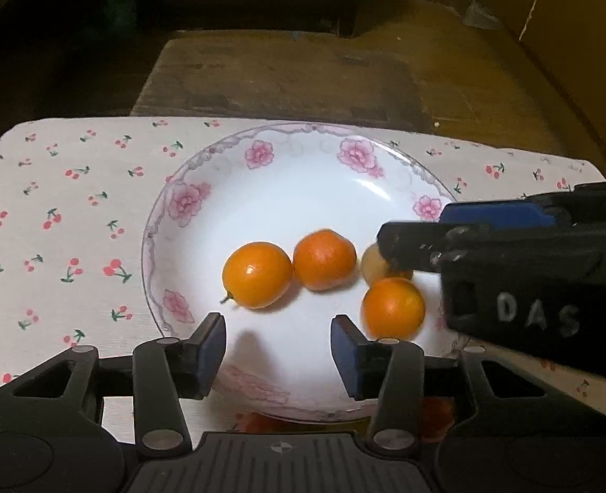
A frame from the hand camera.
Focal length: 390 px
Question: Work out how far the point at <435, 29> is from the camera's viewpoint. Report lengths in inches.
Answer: About 40.5 in

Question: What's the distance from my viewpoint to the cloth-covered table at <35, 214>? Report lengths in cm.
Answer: About 22.6 cm

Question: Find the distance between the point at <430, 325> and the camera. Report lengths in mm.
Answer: About 202 mm

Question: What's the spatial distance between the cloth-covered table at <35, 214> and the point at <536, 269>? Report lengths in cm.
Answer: About 28.0 cm

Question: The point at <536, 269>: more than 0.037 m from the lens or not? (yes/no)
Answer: Yes

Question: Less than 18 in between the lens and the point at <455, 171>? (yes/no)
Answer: Yes

